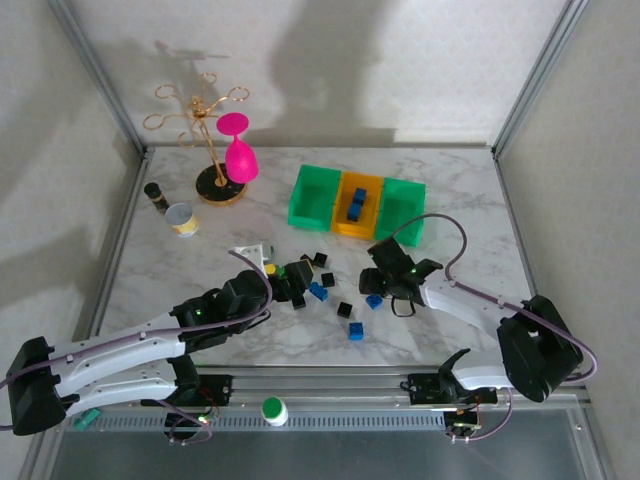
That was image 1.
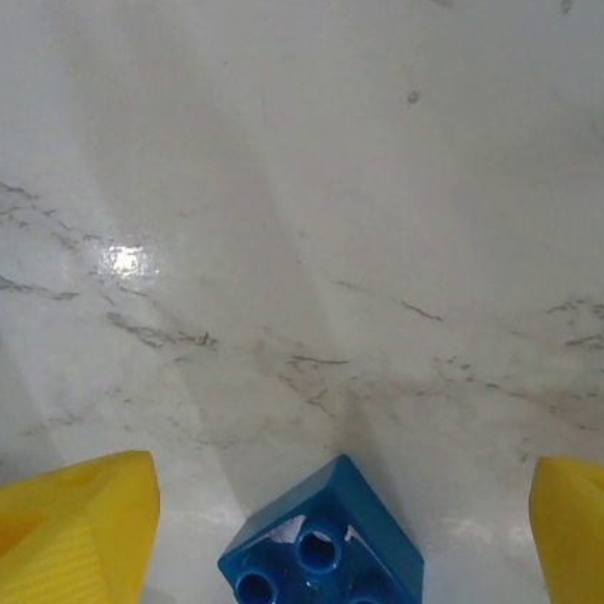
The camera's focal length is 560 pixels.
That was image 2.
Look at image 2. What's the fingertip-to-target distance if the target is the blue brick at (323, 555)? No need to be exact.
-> 3 cm.
